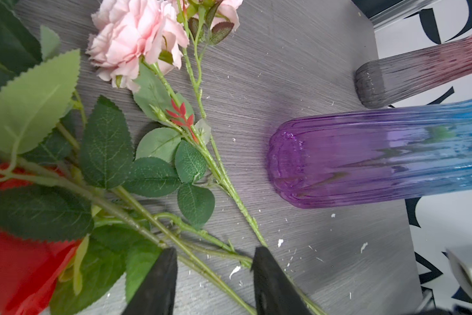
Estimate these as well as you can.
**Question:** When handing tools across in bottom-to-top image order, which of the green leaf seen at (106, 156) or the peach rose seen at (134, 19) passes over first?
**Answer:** the green leaf

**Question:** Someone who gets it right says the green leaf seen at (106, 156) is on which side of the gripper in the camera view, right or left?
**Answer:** left

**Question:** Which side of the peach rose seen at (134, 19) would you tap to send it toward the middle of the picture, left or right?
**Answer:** left

